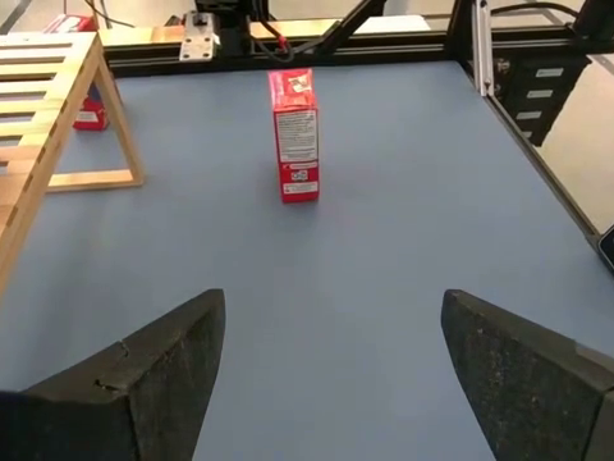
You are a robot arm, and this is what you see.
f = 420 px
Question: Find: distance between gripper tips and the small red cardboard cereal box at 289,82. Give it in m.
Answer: 0.325 meters

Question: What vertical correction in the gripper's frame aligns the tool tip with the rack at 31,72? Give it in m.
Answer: 0.065 meters up

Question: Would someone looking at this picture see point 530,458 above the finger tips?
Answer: no

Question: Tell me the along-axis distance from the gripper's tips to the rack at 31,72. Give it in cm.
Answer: 24.3 centimeters

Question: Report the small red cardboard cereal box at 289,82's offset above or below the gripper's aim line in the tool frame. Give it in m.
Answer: 0.057 meters up

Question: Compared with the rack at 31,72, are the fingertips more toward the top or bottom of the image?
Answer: bottom

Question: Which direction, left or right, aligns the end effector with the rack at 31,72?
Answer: left

